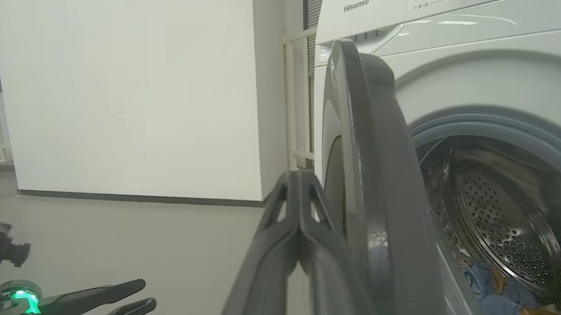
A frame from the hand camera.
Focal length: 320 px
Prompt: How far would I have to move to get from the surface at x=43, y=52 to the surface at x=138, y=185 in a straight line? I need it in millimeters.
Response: They're about 1172 millimeters apart.

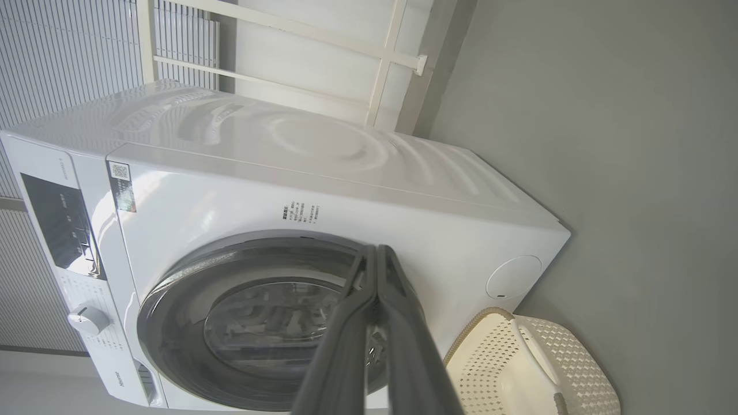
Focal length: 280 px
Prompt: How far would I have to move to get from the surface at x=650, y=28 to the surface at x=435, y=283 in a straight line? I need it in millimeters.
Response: They're about 535 millimeters apart.

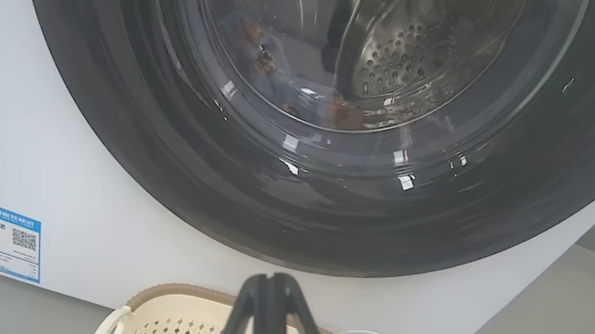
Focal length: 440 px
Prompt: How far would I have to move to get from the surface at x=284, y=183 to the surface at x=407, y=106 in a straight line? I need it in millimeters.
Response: They're about 136 millimeters apart.

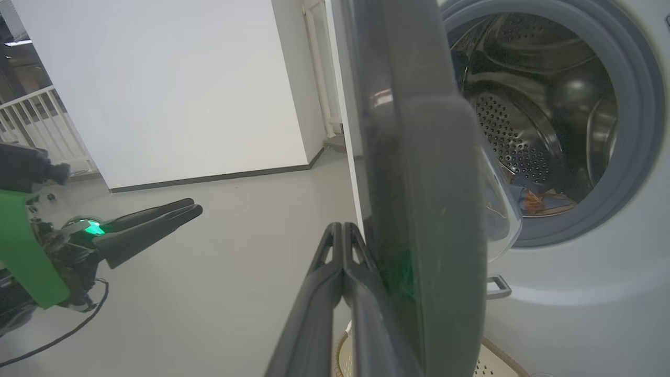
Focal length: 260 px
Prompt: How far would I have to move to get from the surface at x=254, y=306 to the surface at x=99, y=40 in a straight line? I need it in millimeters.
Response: They're about 2402 millimeters apart.

